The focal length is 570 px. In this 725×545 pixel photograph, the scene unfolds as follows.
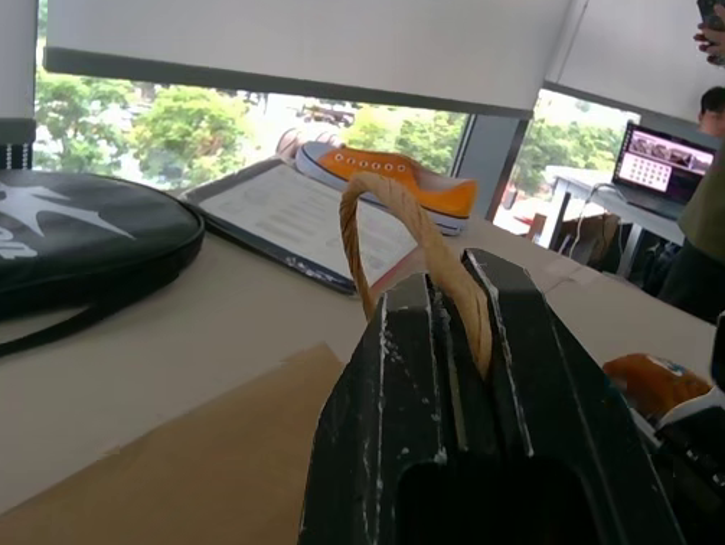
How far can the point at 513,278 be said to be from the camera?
0.258 ft

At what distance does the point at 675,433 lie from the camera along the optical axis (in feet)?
0.58

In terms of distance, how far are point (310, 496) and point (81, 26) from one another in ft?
2.45

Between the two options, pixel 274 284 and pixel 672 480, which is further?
pixel 274 284

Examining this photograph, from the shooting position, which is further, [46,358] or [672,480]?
[46,358]

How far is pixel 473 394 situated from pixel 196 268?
0.46 metres

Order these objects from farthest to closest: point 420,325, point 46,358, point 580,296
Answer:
point 580,296, point 46,358, point 420,325

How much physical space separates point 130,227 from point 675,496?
0.42m

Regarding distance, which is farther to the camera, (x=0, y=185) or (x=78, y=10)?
(x=78, y=10)

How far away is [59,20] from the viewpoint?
640 millimetres

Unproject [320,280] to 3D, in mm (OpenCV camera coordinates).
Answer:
(-37, 6, 514)

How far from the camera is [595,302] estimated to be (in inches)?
26.96

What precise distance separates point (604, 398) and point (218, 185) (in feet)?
1.89

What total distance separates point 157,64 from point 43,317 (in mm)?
474

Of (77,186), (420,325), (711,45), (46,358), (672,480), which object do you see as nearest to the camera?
(420,325)

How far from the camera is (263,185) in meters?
0.62

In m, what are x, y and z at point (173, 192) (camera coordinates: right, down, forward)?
(-0.188, -0.081, 0.578)

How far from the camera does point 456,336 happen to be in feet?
0.23

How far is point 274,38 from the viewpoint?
2.837 feet

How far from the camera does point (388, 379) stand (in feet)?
0.21

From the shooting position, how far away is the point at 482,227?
81.6cm

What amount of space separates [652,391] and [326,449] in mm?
429

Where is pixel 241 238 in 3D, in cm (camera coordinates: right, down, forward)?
(-11.3, -3.2, 54.2)
